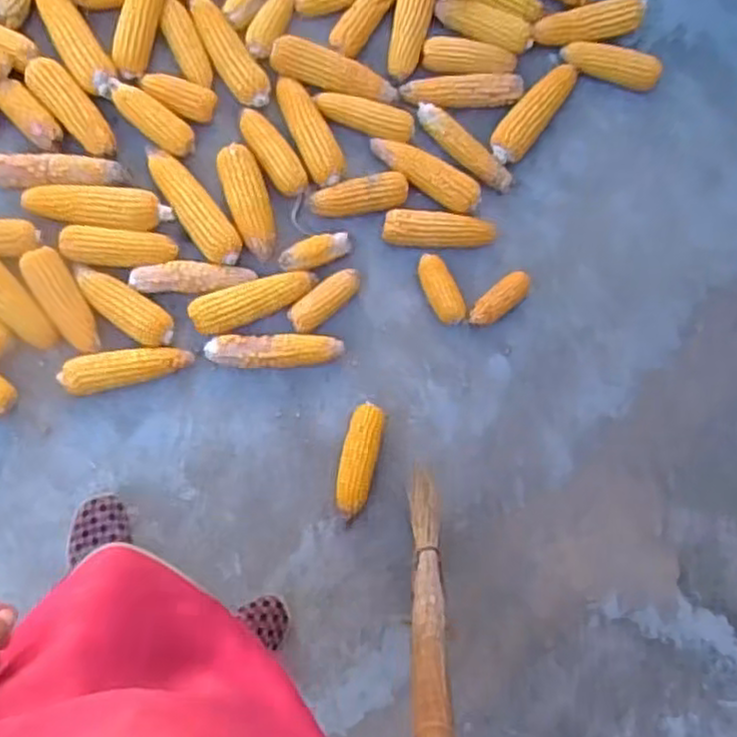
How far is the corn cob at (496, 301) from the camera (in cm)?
122.2
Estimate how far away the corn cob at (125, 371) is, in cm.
110.9
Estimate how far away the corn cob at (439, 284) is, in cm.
120.3
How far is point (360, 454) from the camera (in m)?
1.125
